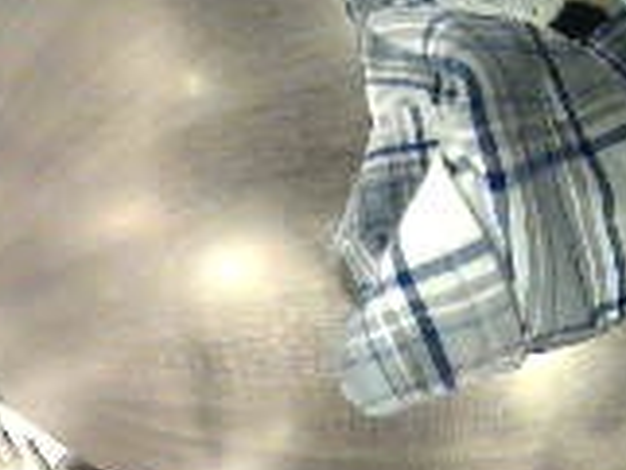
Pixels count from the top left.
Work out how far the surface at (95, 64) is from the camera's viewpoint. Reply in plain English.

About 0.143 meters.

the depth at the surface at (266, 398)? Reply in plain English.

Roughly 0.129 meters.

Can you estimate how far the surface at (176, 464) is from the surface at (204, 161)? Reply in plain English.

Looks like 0.213 meters.

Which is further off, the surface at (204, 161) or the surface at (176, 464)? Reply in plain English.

The surface at (176, 464), by depth.

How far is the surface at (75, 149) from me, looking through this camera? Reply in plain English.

About 0.153 meters from the camera.

